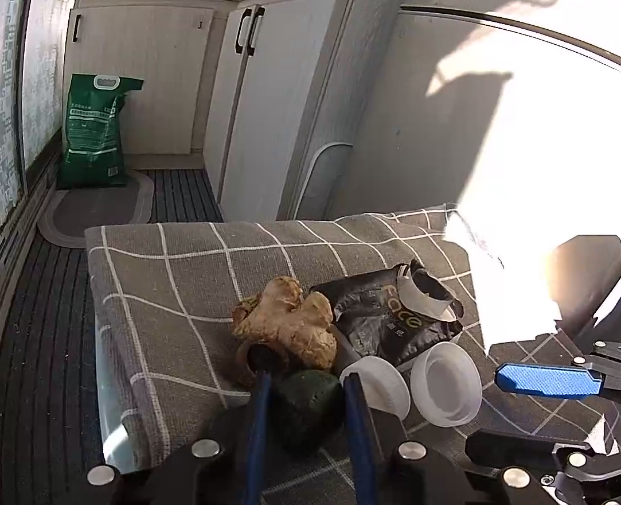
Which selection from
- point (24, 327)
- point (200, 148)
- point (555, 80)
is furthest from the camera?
point (200, 148)

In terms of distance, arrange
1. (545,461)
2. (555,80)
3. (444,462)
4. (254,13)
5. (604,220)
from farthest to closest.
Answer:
(254,13) > (555,80) > (604,220) > (545,461) > (444,462)

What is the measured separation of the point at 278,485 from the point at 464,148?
0.342m

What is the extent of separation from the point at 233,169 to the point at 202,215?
0.858 ft

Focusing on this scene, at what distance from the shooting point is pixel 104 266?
13.6 cm

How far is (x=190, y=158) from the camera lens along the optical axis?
134.6 cm

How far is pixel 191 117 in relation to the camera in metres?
1.250

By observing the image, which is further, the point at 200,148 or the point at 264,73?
the point at 200,148

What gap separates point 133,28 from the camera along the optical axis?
942 millimetres

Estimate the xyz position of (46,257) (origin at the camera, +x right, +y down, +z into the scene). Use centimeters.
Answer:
(-70.1, -0.9, 74.9)

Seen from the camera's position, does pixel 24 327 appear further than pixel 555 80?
Yes

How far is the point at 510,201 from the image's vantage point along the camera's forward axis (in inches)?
11.22

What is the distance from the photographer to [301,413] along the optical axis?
10.4 cm

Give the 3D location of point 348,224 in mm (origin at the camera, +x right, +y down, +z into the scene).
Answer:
(29, -21, 264)

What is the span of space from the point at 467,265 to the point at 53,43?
55.68 inches

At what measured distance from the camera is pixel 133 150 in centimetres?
122.3

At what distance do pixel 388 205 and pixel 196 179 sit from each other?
1034 mm

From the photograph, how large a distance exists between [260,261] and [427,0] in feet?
1.360

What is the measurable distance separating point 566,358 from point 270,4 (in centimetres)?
85.8

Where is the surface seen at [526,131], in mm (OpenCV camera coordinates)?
(194, -115, 262)

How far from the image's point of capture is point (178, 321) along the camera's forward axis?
0.137 metres

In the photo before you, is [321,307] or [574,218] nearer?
[321,307]

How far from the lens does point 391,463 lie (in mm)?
72
